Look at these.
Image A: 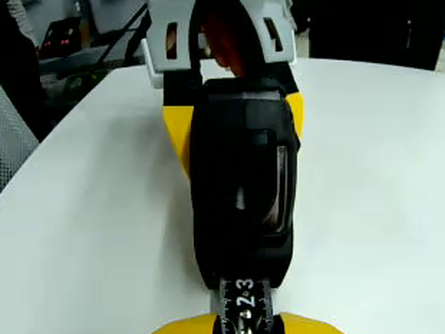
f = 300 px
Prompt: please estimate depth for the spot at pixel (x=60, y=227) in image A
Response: Maybe 200 mm.

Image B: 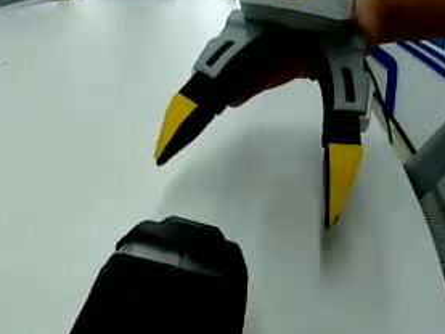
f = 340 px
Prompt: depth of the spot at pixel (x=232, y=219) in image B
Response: Its depth is about 233 mm.

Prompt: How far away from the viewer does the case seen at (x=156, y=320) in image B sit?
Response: It's about 76 mm away.

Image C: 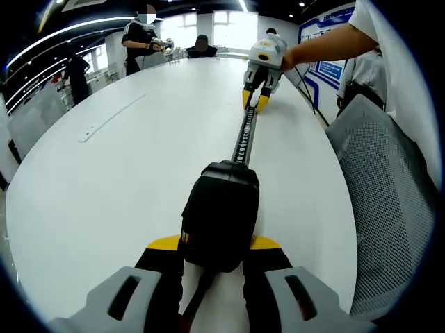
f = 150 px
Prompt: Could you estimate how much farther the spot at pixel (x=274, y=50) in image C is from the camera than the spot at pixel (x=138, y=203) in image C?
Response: 55 mm.

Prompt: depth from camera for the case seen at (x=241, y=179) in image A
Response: The depth is 130 mm.

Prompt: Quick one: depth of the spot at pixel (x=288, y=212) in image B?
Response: Close to 252 mm.

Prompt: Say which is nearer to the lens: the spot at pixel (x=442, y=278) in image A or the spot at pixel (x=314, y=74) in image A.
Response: The nearer one is the spot at pixel (x=442, y=278) in image A.

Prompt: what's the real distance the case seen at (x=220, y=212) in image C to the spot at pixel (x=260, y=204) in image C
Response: Looks like 110 mm.

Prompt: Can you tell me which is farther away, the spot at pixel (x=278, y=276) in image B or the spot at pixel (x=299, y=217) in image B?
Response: Probably the spot at pixel (x=299, y=217) in image B.

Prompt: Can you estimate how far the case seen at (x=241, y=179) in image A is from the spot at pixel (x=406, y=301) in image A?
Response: Roughly 118 mm in a straight line.

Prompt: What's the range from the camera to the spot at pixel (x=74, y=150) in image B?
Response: 269 mm from the camera.

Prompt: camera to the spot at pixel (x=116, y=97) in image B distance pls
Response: Close to 368 mm.

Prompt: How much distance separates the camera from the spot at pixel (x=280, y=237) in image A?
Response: It's about 139 mm away.

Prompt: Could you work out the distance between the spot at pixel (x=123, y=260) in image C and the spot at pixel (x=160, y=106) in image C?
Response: My estimate is 363 mm.

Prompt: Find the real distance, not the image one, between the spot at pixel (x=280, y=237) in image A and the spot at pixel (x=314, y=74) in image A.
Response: That's roughly 393 mm.

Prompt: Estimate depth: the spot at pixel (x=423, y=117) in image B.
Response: It's about 2244 mm away.

